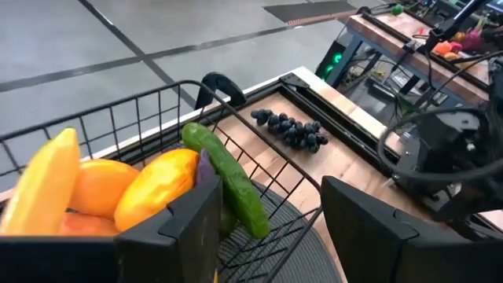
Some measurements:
The side of the gripper that the cucumber seen at x=228, y=181 is on is the left.
The gripper's remaining advance to be level with the banana seen at x=43, y=185 is 3.0 inches.
The cucumber seen at x=228, y=181 has a depth from the camera of 11.3 inches.
The left/right gap between the gripper fingers and the banana seen at x=43, y=185 measures 6.8 inches to the left.
